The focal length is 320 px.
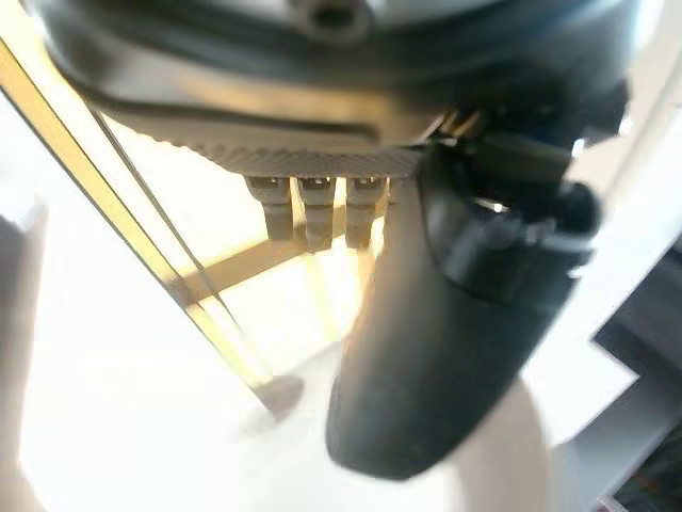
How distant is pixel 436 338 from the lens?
6.3 centimetres

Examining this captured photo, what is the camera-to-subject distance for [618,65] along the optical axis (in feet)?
0.158

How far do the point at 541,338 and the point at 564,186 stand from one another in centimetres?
2.8

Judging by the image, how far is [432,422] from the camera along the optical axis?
73mm

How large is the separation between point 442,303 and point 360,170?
38 mm

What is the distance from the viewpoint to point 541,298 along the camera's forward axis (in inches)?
2.16

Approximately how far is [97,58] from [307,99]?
0.030 m

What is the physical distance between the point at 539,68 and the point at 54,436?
30.6cm

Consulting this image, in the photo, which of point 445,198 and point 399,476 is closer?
point 445,198

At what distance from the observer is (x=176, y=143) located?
66 mm

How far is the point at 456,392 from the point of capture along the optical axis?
6.8 cm

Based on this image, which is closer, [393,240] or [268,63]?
[268,63]

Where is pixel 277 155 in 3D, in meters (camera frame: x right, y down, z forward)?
(-0.017, -0.025, 0.069)

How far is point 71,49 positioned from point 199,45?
2.0 cm

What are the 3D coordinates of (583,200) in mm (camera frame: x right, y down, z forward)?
(38, -12, 54)

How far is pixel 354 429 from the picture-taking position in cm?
8.3

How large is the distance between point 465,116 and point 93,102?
0.204ft

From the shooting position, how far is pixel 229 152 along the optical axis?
0.225 ft

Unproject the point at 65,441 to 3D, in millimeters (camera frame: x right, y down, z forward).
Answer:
(-191, 112, 214)

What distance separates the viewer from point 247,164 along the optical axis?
7.5 cm

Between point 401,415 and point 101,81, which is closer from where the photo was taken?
point 101,81
